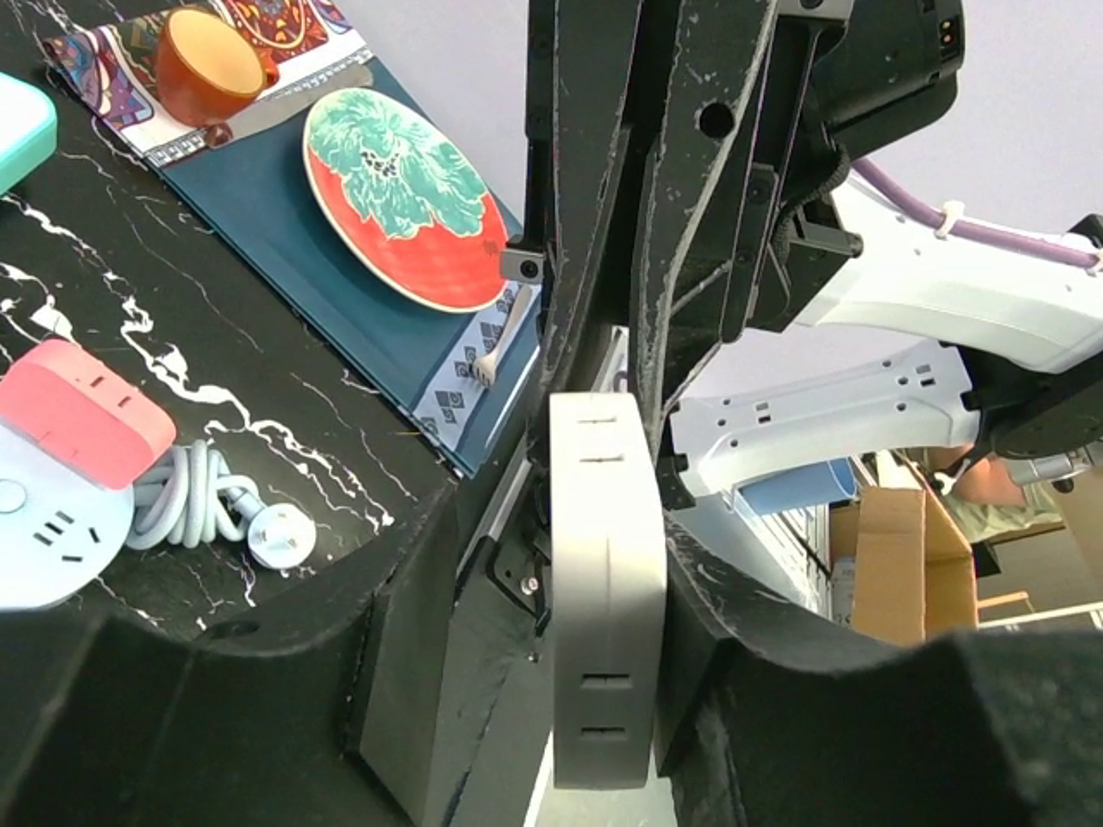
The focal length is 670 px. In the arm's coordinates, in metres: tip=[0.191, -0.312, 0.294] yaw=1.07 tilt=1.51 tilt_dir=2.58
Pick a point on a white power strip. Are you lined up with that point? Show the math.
White power strip: pixel (62, 524)
Spot straight below the gripper: (104, 704)
Error right in the image: about -0.052 m
Error up in the image: about 0.062 m
Image right, in the arm's axes = (cos(yaw), sin(yaw)) = (cos(1.07), sin(1.07)) = (0.480, 0.877)
Image up, in the arm's axes = (-sin(yaw), cos(yaw)) = (-0.877, 0.480)
Move = error right * image right + error up * image up = -0.052 * (0.480, 0.877) + 0.062 * (-0.877, 0.480) = (-0.079, -0.016) m
Target = tip + move = (0.191, -0.312) + (-0.079, -0.016) = (0.112, -0.328) m
Distance to move = sqrt((-0.079)^2 + (-0.016)^2) = 0.081 m
Lined up (within 0.02 m)? 0.081 >= 0.02, so no
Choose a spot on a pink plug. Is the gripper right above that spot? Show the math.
Pink plug: pixel (87, 417)
Spot straight below the gripper: (104, 704)
Error right in the image: about -0.067 m
Error up in the image: about 0.092 m
Image right, in the arm's axes = (cos(yaw), sin(yaw)) = (cos(1.07), sin(1.07)) = (0.480, 0.877)
Image up, in the arm's axes = (-sin(yaw), cos(yaw)) = (-0.877, 0.480)
Move = error right * image right + error up * image up = -0.067 * (0.480, 0.877) + 0.092 * (-0.877, 0.480) = (-0.113, -0.015) m
Target = tip + move = (0.191, -0.312) + (-0.113, -0.015) = (0.078, -0.327) m
Distance to move = sqrt((-0.113)^2 + (-0.015)^2) = 0.114 m
Lined up (within 0.02 m)? 0.114 >= 0.02, so no
